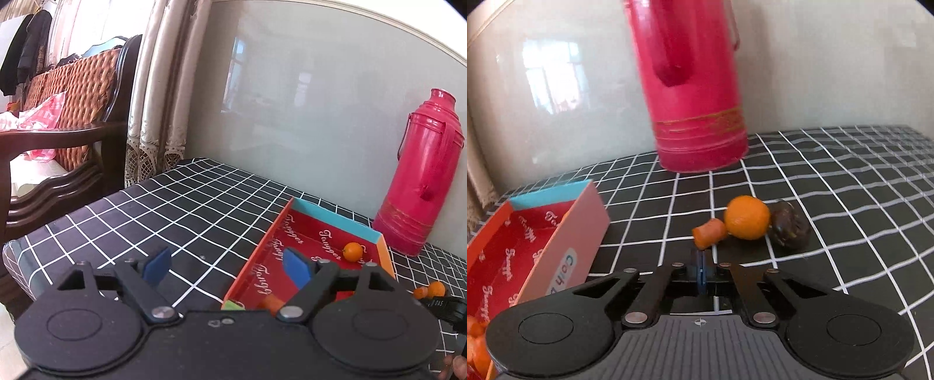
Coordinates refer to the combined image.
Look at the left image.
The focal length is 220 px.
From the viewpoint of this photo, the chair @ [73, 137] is 446mm away.
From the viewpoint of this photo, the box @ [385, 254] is 233mm away.
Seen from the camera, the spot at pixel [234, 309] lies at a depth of 136mm.
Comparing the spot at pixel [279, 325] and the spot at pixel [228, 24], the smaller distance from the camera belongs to the spot at pixel [279, 325].
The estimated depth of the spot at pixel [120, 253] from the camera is 228mm.
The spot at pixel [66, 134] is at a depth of 423mm.
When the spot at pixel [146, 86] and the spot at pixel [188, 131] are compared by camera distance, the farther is the spot at pixel [188, 131].
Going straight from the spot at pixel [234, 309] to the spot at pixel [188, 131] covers 606mm.
